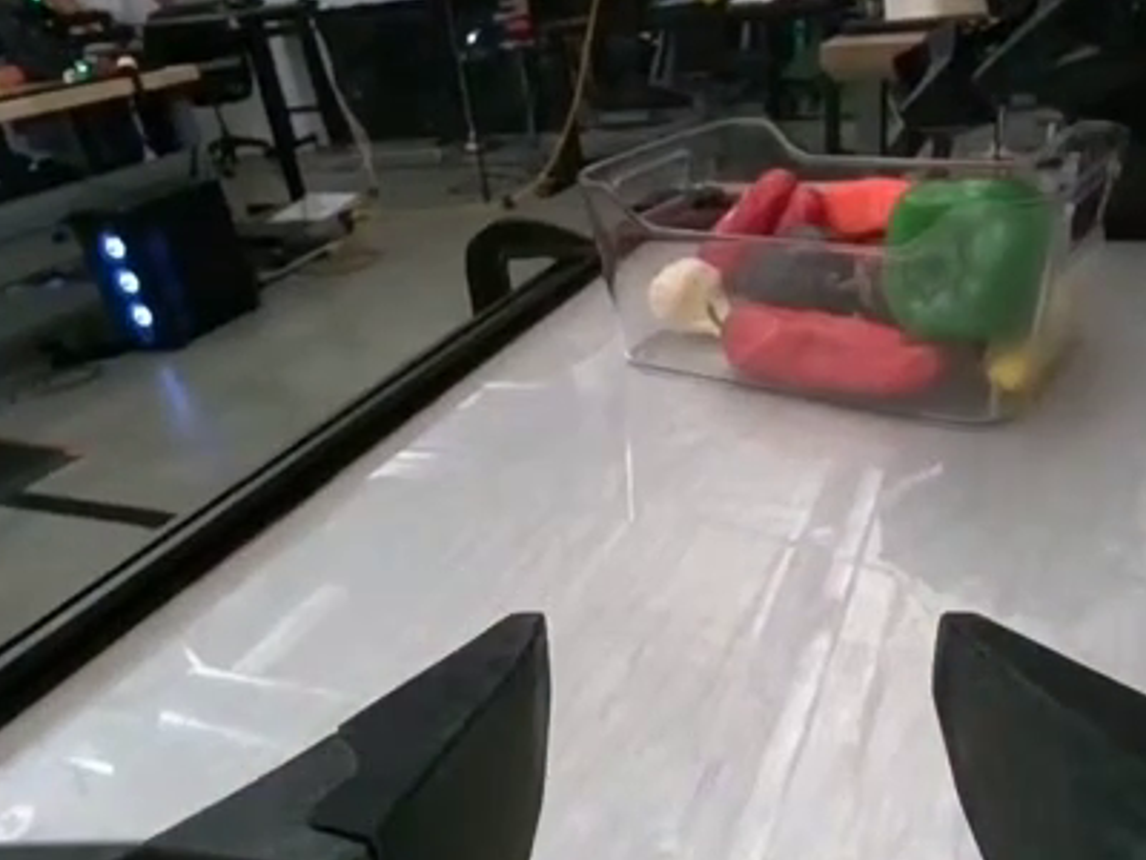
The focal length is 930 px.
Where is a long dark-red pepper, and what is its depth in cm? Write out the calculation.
Position in the image: (823, 351)
Endpoints: (828, 391), (838, 317)
Size in pixels = sqrt((838 - 828)^2 + (391 - 317)^2) = 75 px
Real size ≈ 3.8 cm
Depth = focal length * real size / size in pixels = 930 * 3.8 / 75 = 47.1 cm
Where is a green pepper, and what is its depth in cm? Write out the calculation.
Position in the image: (969, 222)
Endpoints: (886, 259), (1047, 259)
Size in pixels = 1047 - 886 = 161 px
Real size ≈ 6.9 cm
Depth = focal length * real size / size in pixels = 930 * 6.9 / 161 = 39.9 cm
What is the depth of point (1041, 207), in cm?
40.1
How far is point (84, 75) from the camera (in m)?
2.884
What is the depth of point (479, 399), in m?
0.532
